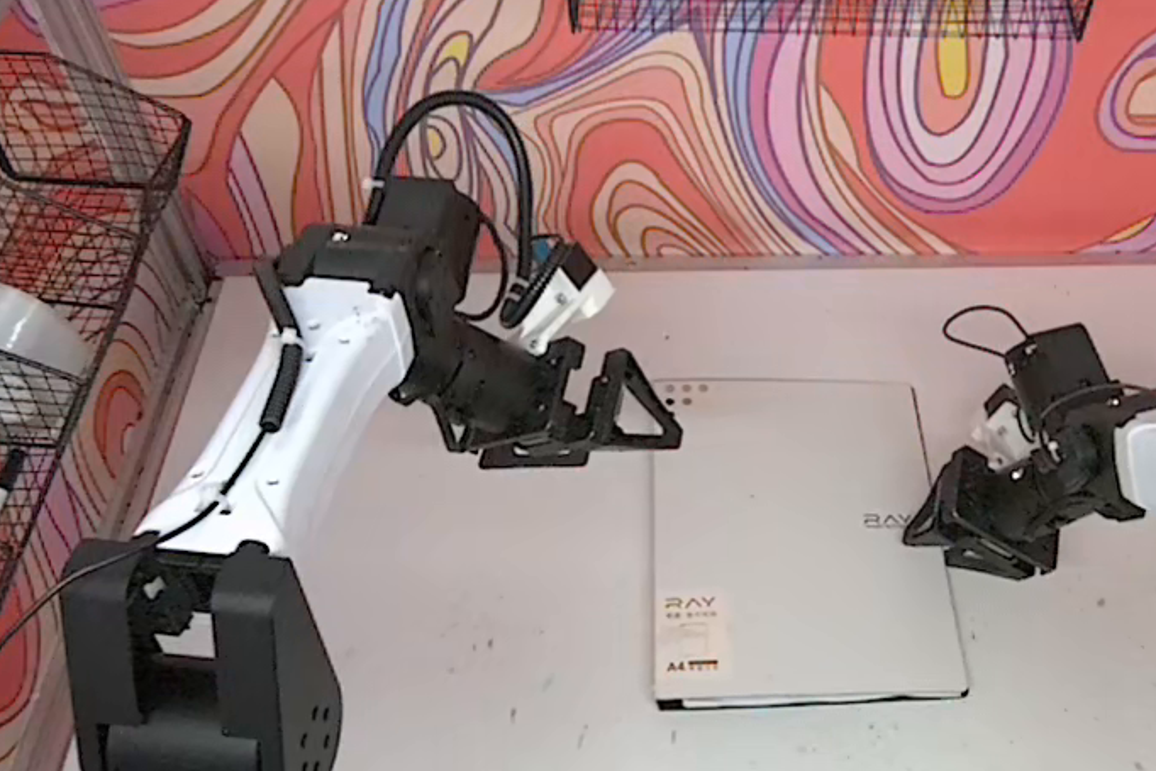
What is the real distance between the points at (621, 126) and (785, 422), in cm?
31.7
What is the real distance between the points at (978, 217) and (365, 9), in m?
0.608
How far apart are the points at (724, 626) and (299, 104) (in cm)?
61.3
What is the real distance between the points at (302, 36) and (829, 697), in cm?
71.5
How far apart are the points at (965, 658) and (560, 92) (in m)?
0.609
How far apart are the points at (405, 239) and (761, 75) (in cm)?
54.5
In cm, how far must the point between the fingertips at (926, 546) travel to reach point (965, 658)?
10.1
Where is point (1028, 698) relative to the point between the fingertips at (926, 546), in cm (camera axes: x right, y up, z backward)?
6.6, -10.7, 7.1
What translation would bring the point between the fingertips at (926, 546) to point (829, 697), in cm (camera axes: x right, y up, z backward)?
-8.5, -10.2, 8.3
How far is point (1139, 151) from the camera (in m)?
1.186
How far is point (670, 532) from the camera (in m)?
1.027
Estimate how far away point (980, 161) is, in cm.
120.0
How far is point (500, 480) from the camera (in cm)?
109.3
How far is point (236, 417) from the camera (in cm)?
56.8
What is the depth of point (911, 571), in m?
1.012
